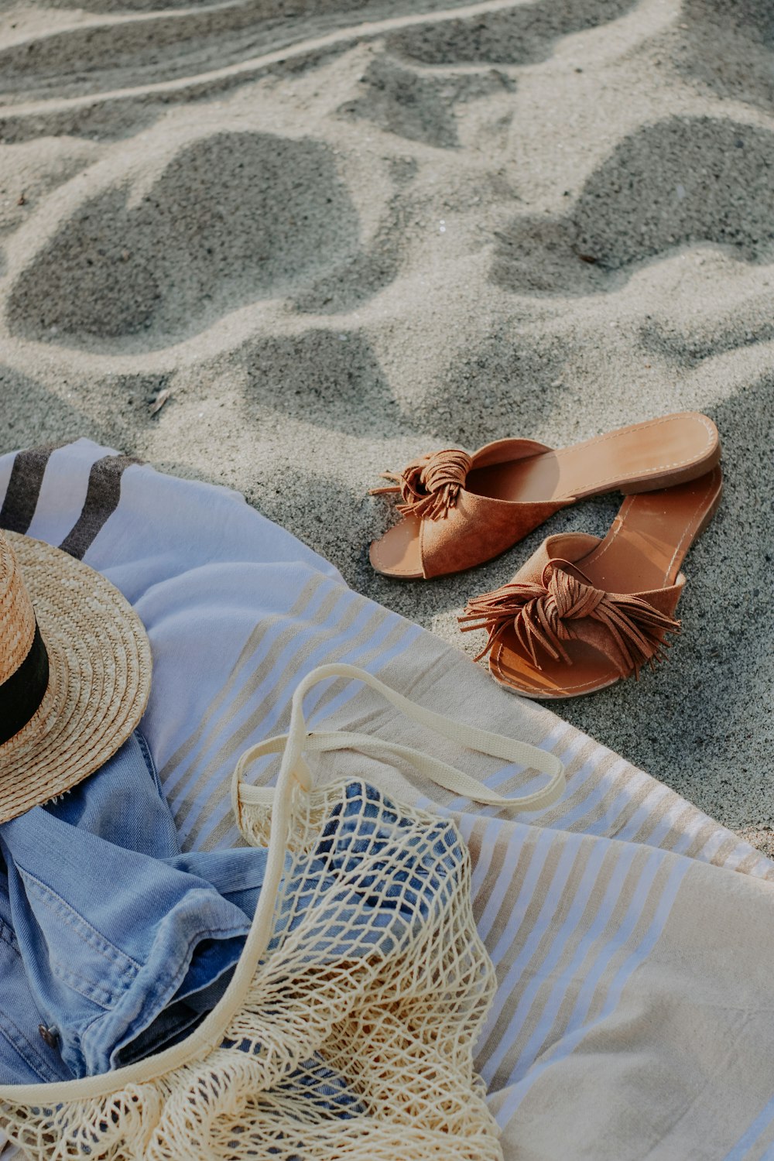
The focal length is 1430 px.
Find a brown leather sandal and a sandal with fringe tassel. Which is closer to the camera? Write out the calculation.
Brown leather sandal: at (527, 491), depth ≈ 103.6 cm
Sandal with fringe tassel: at (594, 598), depth ≈ 91.8 cm
Comparison: 91.8 < 103.6
Closer to the camera: sandal with fringe tassel
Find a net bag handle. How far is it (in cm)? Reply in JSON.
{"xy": [395, 750], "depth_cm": 84.0}
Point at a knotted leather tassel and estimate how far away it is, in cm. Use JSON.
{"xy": [560, 612], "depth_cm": 91.8}
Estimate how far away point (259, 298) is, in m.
1.205
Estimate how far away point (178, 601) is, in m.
0.953
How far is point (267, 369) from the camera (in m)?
1.137
